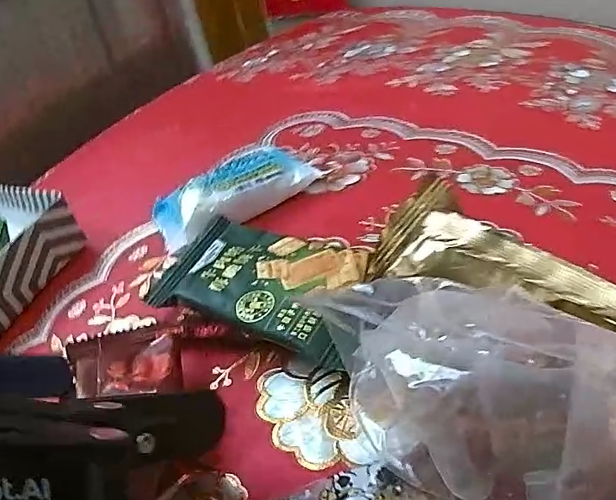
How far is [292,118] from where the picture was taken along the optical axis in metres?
0.358

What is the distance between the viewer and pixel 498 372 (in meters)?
0.096

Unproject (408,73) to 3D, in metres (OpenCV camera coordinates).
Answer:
(0.072, -0.139, 0.381)

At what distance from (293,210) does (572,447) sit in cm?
19.4

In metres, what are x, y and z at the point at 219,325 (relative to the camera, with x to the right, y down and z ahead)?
(-0.034, 0.028, 0.195)

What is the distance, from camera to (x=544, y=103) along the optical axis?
11.90 inches

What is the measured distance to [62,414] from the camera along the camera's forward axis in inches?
3.69

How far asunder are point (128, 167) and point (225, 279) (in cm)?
22.4

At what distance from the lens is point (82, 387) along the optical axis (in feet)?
0.565

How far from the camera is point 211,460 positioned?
0.525 feet

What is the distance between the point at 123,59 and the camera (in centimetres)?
67.2

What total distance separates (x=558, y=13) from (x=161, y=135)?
408mm

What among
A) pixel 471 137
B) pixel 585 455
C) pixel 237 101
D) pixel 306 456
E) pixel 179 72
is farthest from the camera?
pixel 179 72

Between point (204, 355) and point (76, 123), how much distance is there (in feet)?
1.894

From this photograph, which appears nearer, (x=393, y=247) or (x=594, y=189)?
(x=393, y=247)

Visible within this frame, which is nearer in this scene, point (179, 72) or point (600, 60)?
point (600, 60)

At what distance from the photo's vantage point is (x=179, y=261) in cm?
21.6
